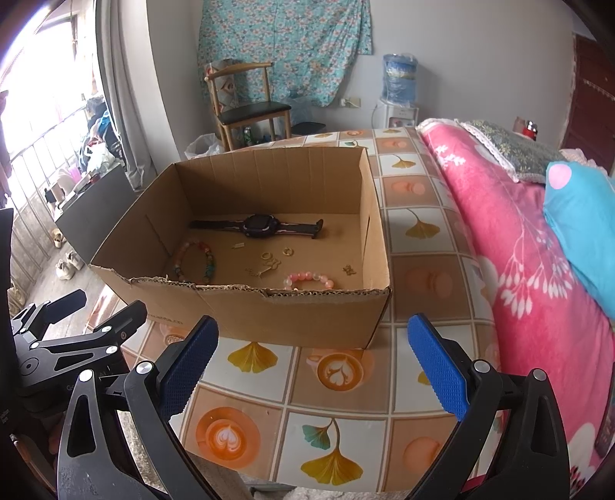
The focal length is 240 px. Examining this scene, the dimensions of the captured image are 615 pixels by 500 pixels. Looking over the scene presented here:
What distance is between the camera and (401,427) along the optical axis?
0.525 ft

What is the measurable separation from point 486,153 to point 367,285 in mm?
520

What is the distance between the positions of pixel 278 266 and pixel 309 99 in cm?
164.3

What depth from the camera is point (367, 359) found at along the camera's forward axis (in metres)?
0.212

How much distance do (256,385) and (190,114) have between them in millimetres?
1899

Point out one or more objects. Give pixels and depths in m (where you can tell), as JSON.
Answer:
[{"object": "pink bead bracelet", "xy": [308, 276]}, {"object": "open cardboard box", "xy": [291, 315], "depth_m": 0.167}, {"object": "gold chain", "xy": [265, 269]}, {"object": "multicoloured bead bracelet", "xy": [195, 260]}, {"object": "pink blanket", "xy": [511, 246], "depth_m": 0.263}, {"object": "black watch", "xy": [259, 225], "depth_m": 0.332}]

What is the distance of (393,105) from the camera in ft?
4.496

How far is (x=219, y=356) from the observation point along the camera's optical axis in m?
0.219

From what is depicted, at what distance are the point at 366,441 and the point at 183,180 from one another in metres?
0.427

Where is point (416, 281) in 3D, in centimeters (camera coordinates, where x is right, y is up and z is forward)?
(12.2, -3.5, 26.3)

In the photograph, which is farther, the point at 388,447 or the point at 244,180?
the point at 244,180

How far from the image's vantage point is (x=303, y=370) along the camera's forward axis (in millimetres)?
209

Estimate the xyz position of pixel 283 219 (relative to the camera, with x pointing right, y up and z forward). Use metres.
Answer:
(-0.048, 0.051, 0.362)

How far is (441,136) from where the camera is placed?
50.8 cm

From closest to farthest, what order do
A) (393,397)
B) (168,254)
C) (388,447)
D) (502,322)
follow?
(388,447) → (393,397) → (502,322) → (168,254)

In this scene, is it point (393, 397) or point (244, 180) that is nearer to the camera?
point (393, 397)

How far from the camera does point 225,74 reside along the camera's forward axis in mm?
1118

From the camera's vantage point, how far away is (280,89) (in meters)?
1.523
